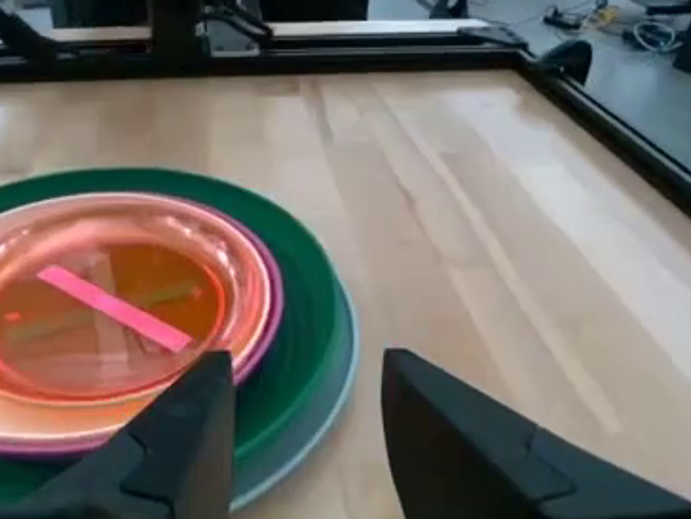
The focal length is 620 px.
Q: Please tell me whether pixel (x=226, y=445) or pixel (x=316, y=339) is farther from the camera.
A: My answer is pixel (x=316, y=339).
Q: Please tell me whether pixel (x=409, y=94) or pixel (x=52, y=436) is farther from the camera.
A: My answer is pixel (x=409, y=94).
Q: Please tell me whether pixel (x=46, y=200) or pixel (x=251, y=312) is farther from the camera.
A: My answer is pixel (x=46, y=200).
Q: Quick one: depth of pixel (x=591, y=476), in centimeters?
A: Roughly 6.7 cm from the viewpoint.
Q: Distance of pixel (x=52, y=436) relative to pixel (x=46, y=200), in centimeters?
A: Just about 18.0 cm.
